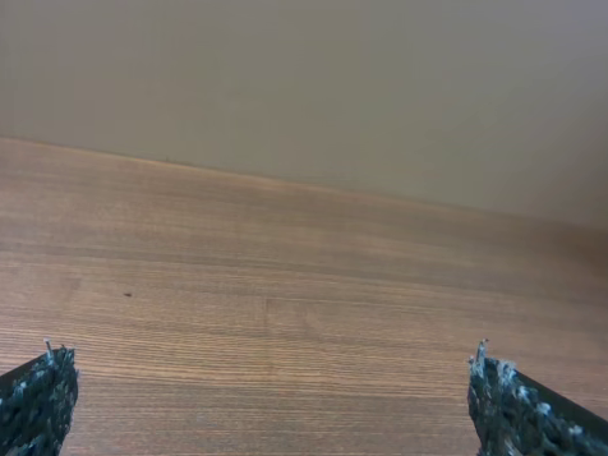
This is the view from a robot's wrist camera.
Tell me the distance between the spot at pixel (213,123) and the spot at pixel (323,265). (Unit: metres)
0.266 metres
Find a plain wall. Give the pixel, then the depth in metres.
(279,76), 0.557 metres
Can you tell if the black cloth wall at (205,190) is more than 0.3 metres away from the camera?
No black cloth wall in view, so I can't say.
